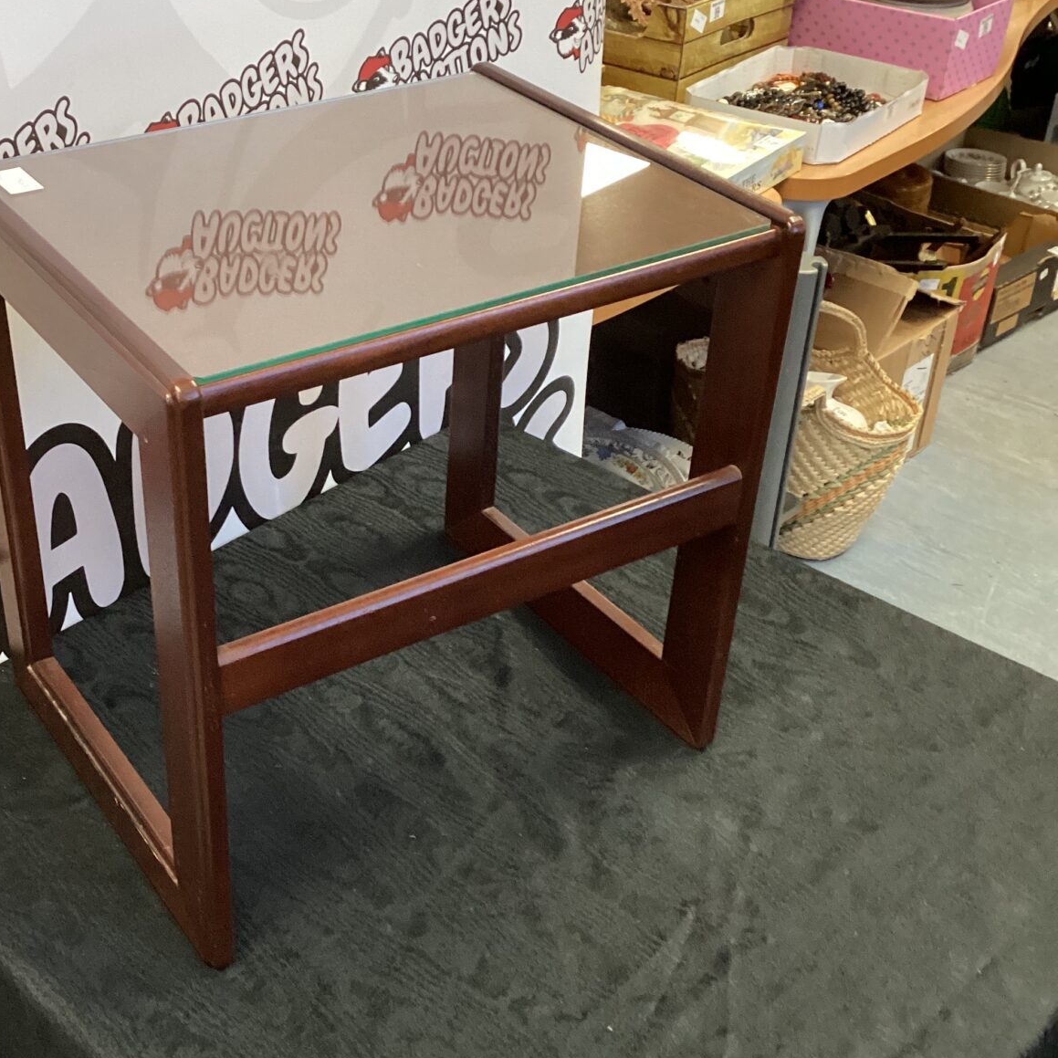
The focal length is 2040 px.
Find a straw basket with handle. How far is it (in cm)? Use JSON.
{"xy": [843, 447], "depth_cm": 233.7}
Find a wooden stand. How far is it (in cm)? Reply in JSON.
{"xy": [393, 607], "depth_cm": 141.2}
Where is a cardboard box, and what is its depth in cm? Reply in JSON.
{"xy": [833, 64], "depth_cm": 236.4}
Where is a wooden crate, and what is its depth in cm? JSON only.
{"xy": [702, 36], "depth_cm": 221.2}
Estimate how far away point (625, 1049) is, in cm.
140.7
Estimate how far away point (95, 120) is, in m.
1.542
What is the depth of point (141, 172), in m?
1.455
